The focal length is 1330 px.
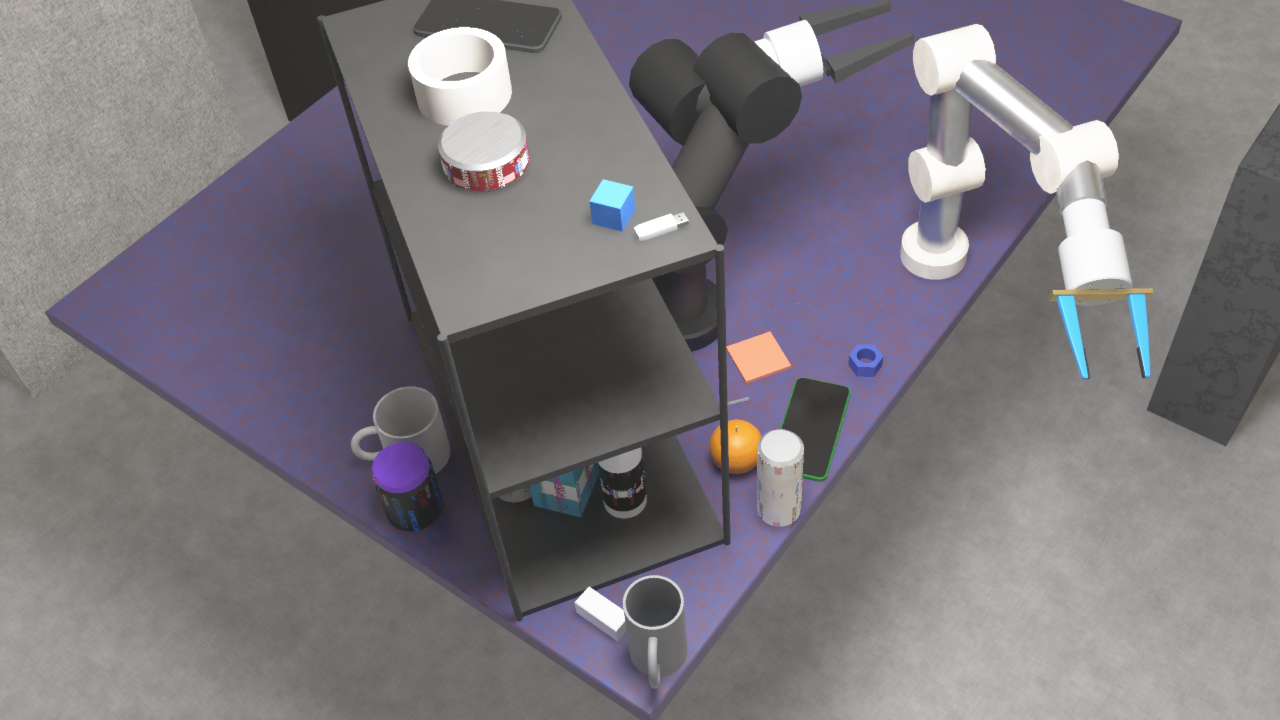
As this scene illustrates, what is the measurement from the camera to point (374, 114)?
1367 millimetres

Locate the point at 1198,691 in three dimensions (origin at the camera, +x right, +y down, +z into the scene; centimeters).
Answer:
(97.5, 57.9, 232.8)

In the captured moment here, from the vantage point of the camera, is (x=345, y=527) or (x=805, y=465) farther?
(x=345, y=527)

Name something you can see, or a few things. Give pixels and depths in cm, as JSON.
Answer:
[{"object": "can", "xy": [779, 477], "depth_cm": 152.8}]

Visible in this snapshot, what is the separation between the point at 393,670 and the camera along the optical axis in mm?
2453

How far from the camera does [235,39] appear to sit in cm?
372.0

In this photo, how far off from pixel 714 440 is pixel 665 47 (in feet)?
1.588

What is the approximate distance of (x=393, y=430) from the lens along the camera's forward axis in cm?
171.3

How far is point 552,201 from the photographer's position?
1.268m

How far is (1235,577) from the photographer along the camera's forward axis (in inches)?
97.01

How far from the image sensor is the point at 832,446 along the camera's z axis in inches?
65.89

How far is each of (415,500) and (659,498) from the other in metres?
0.295

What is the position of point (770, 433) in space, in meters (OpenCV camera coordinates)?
(0.150, 0.085, 1.537)

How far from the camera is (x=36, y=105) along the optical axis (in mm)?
2604

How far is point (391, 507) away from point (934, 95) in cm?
83.7

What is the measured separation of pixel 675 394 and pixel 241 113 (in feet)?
8.037

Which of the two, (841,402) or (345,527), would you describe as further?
(345,527)

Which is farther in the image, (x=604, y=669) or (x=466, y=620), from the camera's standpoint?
(x=466, y=620)
